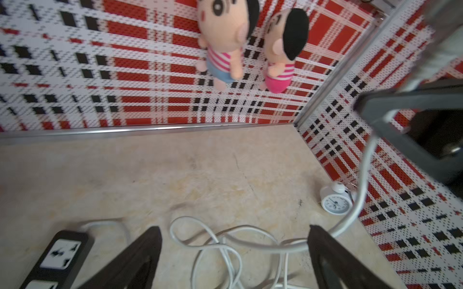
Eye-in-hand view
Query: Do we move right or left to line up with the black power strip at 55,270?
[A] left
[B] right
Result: [A]
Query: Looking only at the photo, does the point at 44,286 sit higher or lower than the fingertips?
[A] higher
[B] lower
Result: [B]
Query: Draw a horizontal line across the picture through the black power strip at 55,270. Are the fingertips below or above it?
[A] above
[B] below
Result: [A]
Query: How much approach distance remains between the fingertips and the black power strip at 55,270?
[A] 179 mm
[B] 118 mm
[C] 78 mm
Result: [C]
